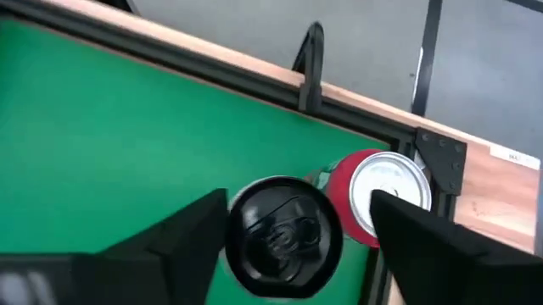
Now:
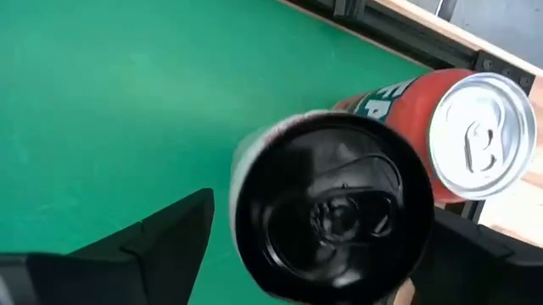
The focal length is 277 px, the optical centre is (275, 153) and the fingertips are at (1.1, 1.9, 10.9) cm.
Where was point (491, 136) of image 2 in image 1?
[399, 194]
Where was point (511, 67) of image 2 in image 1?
[445, 138]
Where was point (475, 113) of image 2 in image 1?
[384, 178]
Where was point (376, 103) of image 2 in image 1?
[323, 175]
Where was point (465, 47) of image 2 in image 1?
[406, 125]
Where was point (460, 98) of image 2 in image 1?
[372, 170]
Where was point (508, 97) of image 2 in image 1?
[407, 167]
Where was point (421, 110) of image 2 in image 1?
[343, 179]
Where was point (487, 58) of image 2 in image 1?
[424, 133]
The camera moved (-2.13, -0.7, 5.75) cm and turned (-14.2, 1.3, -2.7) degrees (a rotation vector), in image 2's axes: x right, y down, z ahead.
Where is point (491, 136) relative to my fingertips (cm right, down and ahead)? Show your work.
Same point in image 1: (399, 194)
Lens distortion: small
Without the rotation = (399, 194) rotated by (14.2, -1.3, 2.7) degrees = (390, 130)
Parallax in x = 390 - 491 = -101 px
Pixels from centre = 390 - 275 = 115 px
Depth = (focal length · move right - pixels from centre · move ahead) / parallax = (277 · (-2.13) - 115 · 5.75) / (-101) = (-590.01 - 661.25) / (-101) = -1251.26 / (-101) = 12.4 cm
Right of the camera = (x - centre x) · depth / focal length = (491 - 275) · 12.4 / 277 = 9.7 cm
Down from the camera = (y - centre y) · depth / focal length = (136 - 153) · 12.4 / 277 = -0.8 cm
From the fingertips = (right, down, depth) - fingertips = (9.7, -0.8, 12.4) - (1.1, 1.9, 10.9) = (8.6, -2.7, 1.5) cm
Between the fingers? no
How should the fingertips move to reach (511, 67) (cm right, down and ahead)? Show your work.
Same point in image 1: (445, 138)
Lens distortion: small
Without the rotation = (445, 138) rotated by (14.2, -1.3, 2.7) degrees = (445, 76)
Parallax in x = 445 - 511 = -66 px
Pixels from centre = 445 - 275 = 170 px
Depth = (focal length · move right - pixels from centre · move ahead) / parallax = (277 · (-2.13) - 170 · 5.75) / (-66) = (-590.01 - 977.5) / (-66) = -1567.51 / (-66) = 23.8 cm
Right of the camera ≈ 20.6 cm
Down from the camera ≈ -7.6 cm
From the fingertips = (right, down, depth) - fingertips = (20.6, -7.6, 23.8) - (1.1, 1.9, 10.9) = (19.5, -9.5, 12.9) cm
Between the fingers? no
